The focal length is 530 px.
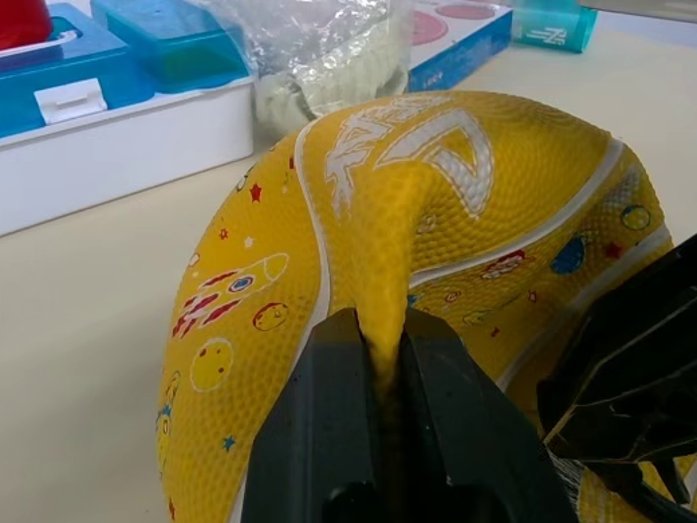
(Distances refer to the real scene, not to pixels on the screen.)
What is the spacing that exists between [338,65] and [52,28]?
0.204m

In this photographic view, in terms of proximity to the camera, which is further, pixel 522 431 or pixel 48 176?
pixel 48 176

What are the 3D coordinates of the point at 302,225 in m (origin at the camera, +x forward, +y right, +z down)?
(0.121, -0.010, -0.008)

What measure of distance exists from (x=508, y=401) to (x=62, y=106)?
13.08 inches

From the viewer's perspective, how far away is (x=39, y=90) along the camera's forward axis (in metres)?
0.305

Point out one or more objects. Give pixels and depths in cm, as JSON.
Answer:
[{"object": "dented ball", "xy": [457, 215], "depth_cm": 10.1}]

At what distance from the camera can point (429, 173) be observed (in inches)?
3.67

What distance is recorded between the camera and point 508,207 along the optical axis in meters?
0.109

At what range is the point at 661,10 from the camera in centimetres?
9.3

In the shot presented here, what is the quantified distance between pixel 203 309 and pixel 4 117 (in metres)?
0.257

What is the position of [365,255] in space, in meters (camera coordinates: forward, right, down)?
(0.087, 0.003, -0.001)

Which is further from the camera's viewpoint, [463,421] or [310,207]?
[310,207]

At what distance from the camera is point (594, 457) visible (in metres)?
0.128

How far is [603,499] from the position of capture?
130 millimetres

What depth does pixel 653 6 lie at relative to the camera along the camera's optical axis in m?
0.093

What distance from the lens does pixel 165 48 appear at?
0.341 meters

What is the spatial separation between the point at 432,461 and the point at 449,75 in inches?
18.93

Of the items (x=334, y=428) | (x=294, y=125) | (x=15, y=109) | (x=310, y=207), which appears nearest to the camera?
(x=334, y=428)
